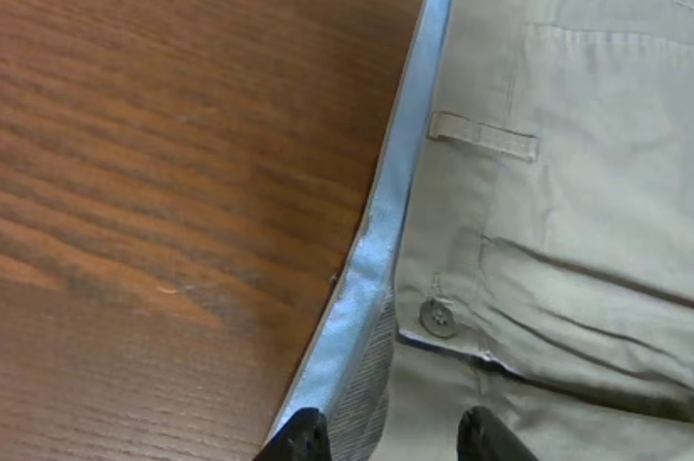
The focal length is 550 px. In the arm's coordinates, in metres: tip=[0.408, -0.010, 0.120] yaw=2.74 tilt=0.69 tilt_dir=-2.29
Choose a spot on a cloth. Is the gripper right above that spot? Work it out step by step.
Cloth: at (666, 239)
Spot straight below the gripper: (312, 388)
Offset right in the image ≈ 0.170 m
Offset up in the image ≈ 0.069 m
Image right, in the arm's axes = (cos(yaw), sin(yaw)) = (cos(2.74), sin(2.74)) = (-0.920, 0.391)
Image up, in the arm's axes = (-sin(yaw), cos(yaw)) = (-0.391, -0.920)
Move = offset right × image right + offset up × image up = 0.170 × (-0.920, 0.391) + 0.069 × (-0.391, -0.920) = (-0.183, 0.003) m
Target = tip + move = (0.408, -0.010) + (-0.183, 0.003) = (0.225, -0.007) m
Distance to move = √((-0.183)² + 0.003²) = 0.183 m
Lined up (within 0.02 m)? 0.183 ≥ 0.02, so no
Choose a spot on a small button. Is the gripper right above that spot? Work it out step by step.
Small button: at (437, 318)
Spot straight below the gripper: (312, 388)
Offset right in the image ≈ 0.051 m
Offset up in the image ≈ 0.028 m
Image right, in the arm's axes = (cos(yaw), sin(yaw)) = (cos(2.74), sin(2.74)) = (-0.920, 0.391)
Image up, in the arm's axes = (-sin(yaw), cos(yaw)) = (-0.391, -0.920)
Move = offset right × image right + offset up × image up = 0.051 × (-0.920, 0.391) + 0.028 × (-0.391, -0.920) = (-0.058, -0.006) m
Target = tip + move = (0.408, -0.010) + (-0.058, -0.006) = (0.350, -0.016) m
Distance to move = √((-0.058)² + (-0.006)²) = 0.058 m
Lined up (within 0.02 m)? 0.058 ≥ 0.02, so no
